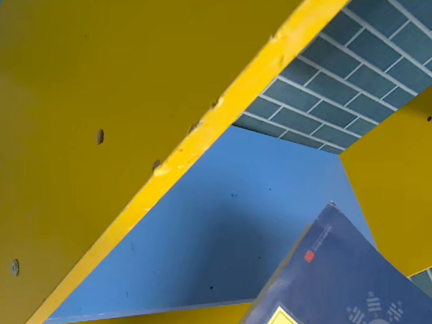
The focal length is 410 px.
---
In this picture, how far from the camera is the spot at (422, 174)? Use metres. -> ~0.574 meters
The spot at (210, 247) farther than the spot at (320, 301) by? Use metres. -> ~0.114 meters
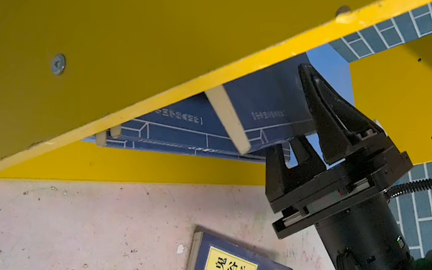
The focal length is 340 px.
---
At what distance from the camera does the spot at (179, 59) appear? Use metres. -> ~0.160 meters
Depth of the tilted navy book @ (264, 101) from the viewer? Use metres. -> ~0.230 meters
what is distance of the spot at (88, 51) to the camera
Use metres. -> ~0.206 meters
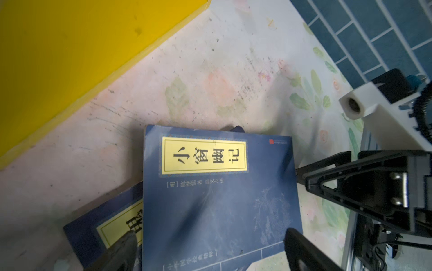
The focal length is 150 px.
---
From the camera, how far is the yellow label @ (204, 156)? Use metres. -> ~0.141 meters
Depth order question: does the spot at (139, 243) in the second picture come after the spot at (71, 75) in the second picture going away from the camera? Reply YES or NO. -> YES
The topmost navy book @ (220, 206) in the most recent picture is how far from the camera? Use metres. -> ~0.144 meters
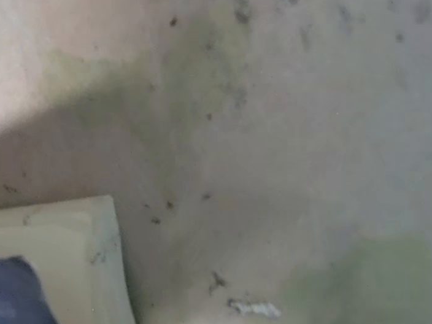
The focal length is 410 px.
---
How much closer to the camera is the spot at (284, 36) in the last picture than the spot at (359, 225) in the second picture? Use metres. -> 0.106 meters
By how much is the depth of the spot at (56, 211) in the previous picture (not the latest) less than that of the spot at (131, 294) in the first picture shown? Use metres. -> 0.180 meters
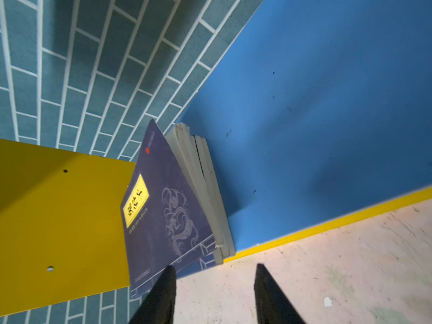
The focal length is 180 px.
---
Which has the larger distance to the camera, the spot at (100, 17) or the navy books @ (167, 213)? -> The spot at (100, 17)
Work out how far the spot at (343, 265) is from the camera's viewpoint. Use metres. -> ~0.224 meters
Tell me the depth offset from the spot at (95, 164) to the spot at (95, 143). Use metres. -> ~0.237 meters
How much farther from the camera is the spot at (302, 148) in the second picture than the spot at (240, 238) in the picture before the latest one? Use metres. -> 0.151 meters
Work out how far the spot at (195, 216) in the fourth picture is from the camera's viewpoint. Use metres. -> ~0.095 meters
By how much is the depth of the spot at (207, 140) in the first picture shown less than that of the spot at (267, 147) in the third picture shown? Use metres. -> 0.034 meters
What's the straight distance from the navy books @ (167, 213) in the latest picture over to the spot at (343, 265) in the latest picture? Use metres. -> ~0.221 meters
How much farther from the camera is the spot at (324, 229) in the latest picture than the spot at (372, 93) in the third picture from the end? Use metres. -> 0.086 meters
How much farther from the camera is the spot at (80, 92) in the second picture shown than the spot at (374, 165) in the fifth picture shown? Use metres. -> 0.099 meters
